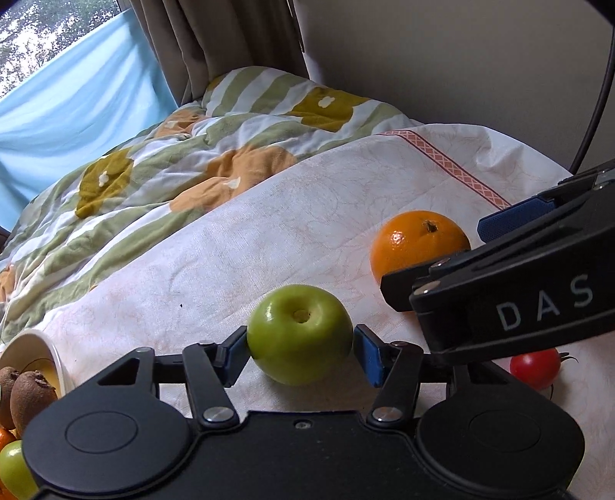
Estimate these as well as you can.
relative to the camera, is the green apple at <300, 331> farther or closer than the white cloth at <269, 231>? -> Closer.
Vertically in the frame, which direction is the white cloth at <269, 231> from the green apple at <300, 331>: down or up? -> Up.
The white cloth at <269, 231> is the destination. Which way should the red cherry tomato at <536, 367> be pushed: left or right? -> Left.
